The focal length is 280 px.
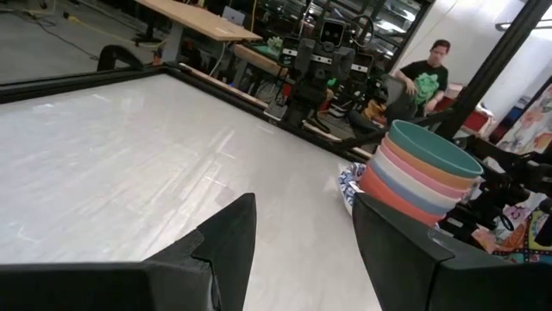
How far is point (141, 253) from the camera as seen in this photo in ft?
0.80

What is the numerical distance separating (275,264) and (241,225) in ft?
0.80

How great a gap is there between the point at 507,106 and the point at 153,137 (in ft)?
8.66

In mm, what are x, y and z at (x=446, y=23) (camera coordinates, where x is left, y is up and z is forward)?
(-1375, 1090, 2260)

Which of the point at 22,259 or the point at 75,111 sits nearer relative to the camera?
the point at 22,259

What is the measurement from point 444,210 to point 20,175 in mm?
540

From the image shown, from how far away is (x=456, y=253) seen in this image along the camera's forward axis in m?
0.06

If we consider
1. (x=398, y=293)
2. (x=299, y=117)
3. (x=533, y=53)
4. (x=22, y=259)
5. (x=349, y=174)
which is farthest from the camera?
(x=533, y=53)

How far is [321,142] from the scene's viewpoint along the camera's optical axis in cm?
75.9

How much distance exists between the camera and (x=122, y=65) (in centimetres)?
63.8

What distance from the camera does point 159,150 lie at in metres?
0.39

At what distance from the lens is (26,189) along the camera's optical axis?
24.5cm

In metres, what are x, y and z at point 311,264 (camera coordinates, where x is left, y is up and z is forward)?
(-0.039, -0.128, 0.330)

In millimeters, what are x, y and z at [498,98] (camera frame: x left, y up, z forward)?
(-1706, 456, 2134)

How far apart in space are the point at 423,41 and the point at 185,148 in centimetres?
257.0

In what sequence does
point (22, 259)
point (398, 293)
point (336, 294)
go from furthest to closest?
1. point (336, 294)
2. point (22, 259)
3. point (398, 293)

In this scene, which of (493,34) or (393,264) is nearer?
(393,264)

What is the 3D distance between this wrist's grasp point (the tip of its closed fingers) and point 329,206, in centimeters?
38.4

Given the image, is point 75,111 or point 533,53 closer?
point 75,111

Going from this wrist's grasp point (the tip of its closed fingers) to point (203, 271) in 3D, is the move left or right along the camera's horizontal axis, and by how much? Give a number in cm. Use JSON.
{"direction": "left", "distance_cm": 2.5}

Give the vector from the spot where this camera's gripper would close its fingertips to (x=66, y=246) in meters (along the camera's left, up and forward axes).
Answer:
(0.178, -0.052, 0.109)

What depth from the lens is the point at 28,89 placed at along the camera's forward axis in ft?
1.28

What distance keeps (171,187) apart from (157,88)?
0.34 meters

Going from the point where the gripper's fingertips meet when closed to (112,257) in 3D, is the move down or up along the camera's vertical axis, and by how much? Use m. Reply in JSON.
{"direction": "down", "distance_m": 0.065}

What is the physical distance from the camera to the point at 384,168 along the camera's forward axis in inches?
18.19

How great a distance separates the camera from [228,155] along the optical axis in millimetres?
473

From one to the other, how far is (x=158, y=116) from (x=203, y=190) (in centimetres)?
20.0
